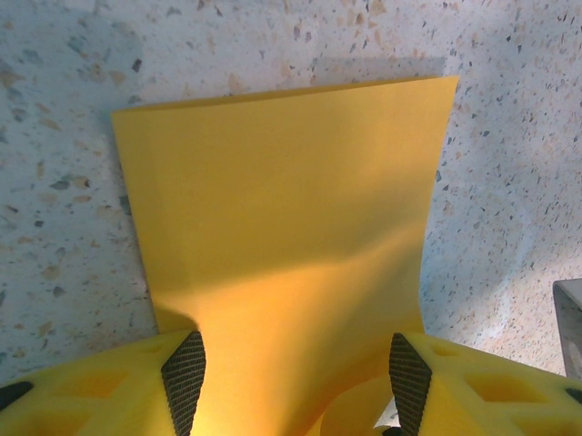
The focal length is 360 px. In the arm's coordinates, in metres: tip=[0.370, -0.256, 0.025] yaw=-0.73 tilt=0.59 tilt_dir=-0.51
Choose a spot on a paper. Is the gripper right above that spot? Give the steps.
Paper: at (279, 203)
Spot straight below the gripper: (270, 321)
Error right in the image ≈ 0.003 m
Error up in the image ≈ 0.036 m
Image right, in the arm's axes = (cos(yaw), sin(yaw)) = (cos(-0.73), sin(-0.73)) = (0.745, -0.667)
Image up, in the arm's axes = (-sin(yaw), cos(yaw)) = (0.667, 0.745)
Move = error right × image right + error up × image up = 0.003 × (0.745, -0.667) + 0.036 × (0.667, 0.745) = (0.026, 0.025) m
New position = tip + move = (0.370, -0.256) + (0.026, 0.025) = (0.396, -0.231) m
Distance to move = √(0.026² + 0.025²) = 0.036 m
Lined up (within 0.02 m)? 0.036 ≥ 0.02, so no
